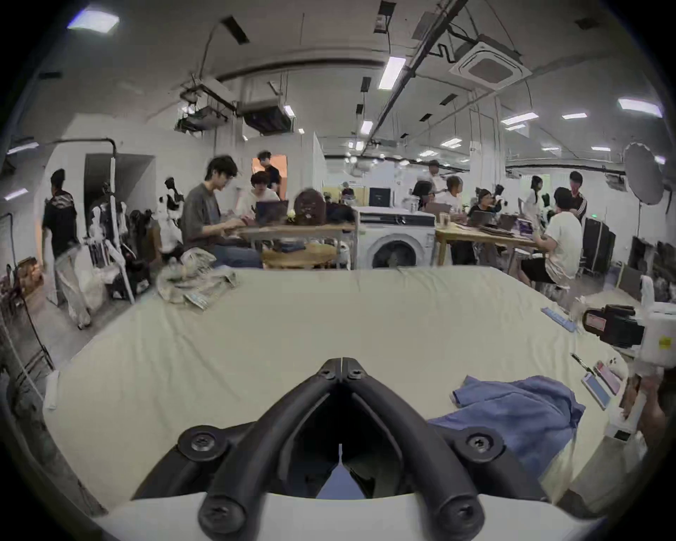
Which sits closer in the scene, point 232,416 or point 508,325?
point 232,416

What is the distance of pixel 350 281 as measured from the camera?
87.6 cm

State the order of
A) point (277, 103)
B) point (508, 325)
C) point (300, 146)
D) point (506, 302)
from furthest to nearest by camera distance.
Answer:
point (300, 146) > point (277, 103) > point (506, 302) > point (508, 325)

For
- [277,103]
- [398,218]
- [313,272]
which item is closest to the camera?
[313,272]

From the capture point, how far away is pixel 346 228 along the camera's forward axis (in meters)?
1.401

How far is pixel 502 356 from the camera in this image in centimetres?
38.8

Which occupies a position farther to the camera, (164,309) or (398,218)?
(398,218)

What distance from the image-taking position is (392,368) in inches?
16.04

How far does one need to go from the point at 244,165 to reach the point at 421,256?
6.054 metres

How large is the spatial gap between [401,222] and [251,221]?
1114 millimetres

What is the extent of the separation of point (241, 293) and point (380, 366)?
1.908 ft

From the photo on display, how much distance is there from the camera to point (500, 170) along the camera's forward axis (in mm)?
4437

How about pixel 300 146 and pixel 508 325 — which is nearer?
pixel 508 325

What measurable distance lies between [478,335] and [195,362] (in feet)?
2.540

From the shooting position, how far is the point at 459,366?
389mm

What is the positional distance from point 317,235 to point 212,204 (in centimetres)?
84.3

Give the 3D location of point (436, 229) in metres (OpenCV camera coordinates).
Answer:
(0.721, -0.306, 1.337)

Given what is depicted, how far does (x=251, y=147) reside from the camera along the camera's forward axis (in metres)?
5.265

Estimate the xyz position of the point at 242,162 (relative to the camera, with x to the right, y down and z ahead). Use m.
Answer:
(-2.902, -3.282, 5.041)

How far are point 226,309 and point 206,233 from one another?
94.8cm

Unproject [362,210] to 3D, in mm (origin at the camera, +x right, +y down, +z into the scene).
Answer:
(172, -429, 1374)

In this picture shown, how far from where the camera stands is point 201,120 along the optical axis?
3.489 meters

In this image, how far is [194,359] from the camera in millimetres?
379
